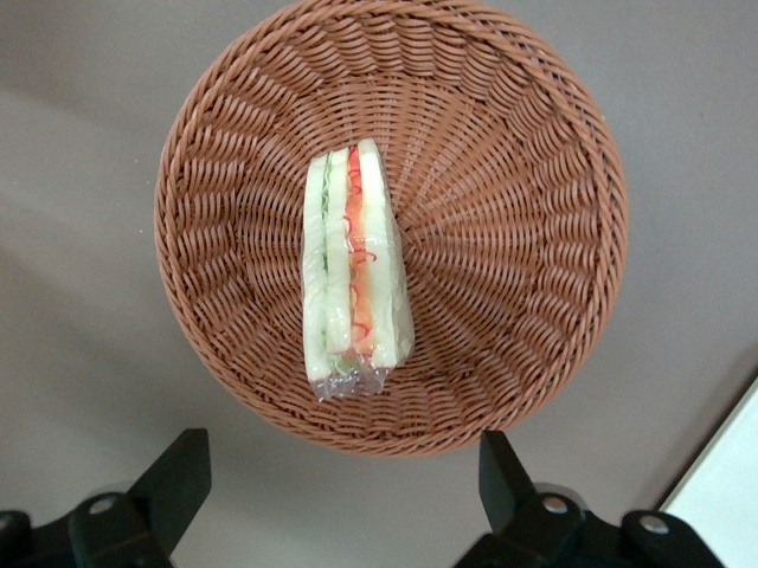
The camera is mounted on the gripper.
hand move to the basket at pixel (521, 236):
11 centimetres right; 6 centimetres up; 16 centimetres forward
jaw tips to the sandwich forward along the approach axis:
9 centimetres
